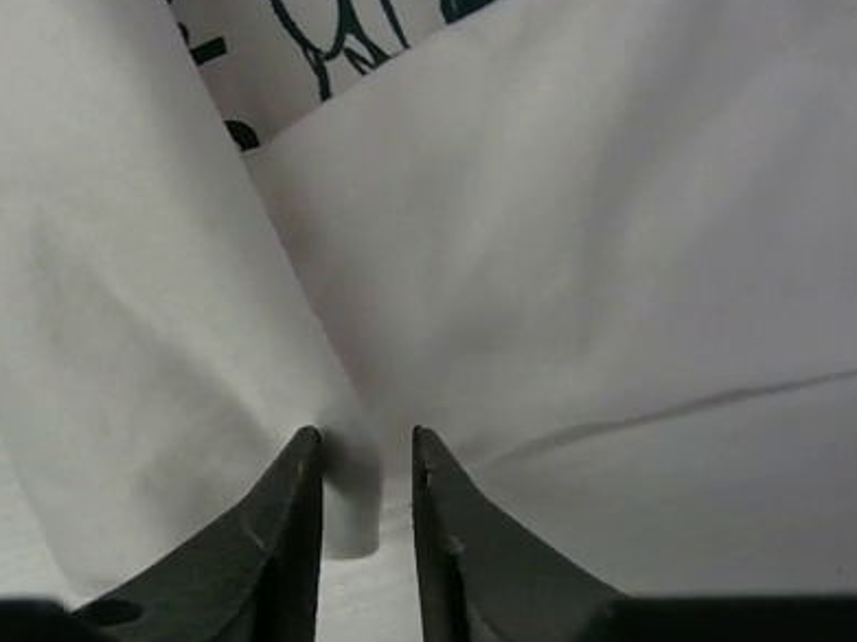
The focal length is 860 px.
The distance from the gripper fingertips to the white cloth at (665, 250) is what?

Approximately 7.6 cm.

